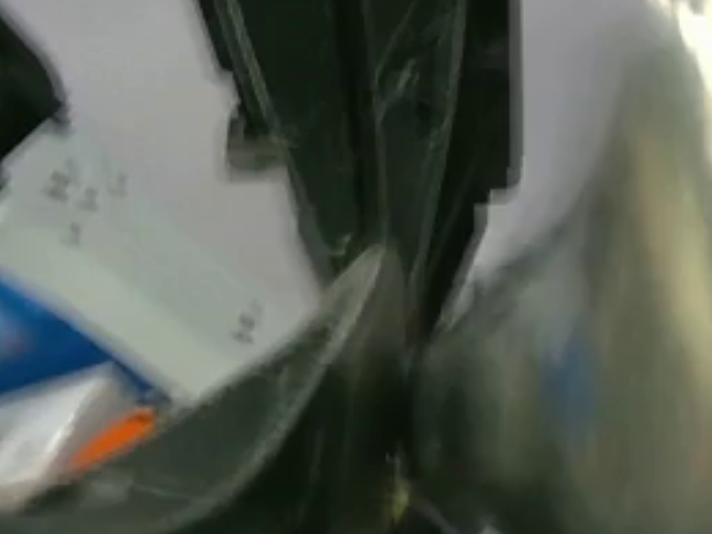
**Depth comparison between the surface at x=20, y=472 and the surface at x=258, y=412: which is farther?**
surface at x=20, y=472

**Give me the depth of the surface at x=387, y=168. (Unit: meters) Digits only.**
0.232

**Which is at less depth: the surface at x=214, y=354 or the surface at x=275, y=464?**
surface at x=275, y=464

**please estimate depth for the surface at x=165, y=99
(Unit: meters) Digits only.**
0.812

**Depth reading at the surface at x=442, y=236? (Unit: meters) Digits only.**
0.267

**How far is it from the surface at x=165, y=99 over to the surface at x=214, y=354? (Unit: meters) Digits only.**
0.345

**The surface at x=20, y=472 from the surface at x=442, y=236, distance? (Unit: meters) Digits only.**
0.650

